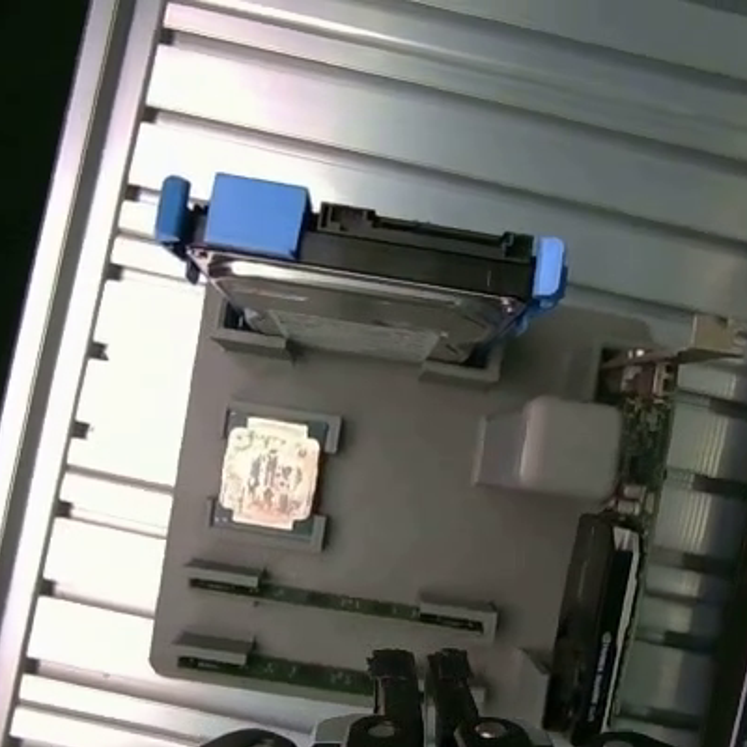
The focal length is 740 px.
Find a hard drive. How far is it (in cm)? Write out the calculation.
Pixel: (335, 279)
Edges: (157, 238), (538, 314)
Apparent size = √((538 − 157)² + (314 − 238)²) = 389 px
Real size ≈ 11.4 cm
Distance from the camera = focal length × real size ÷ apparent size = 740 × 11.4 ÷ 389 = 21.7 cm
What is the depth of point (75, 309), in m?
0.359
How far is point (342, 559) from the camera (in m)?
0.353
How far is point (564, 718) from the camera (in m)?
0.301
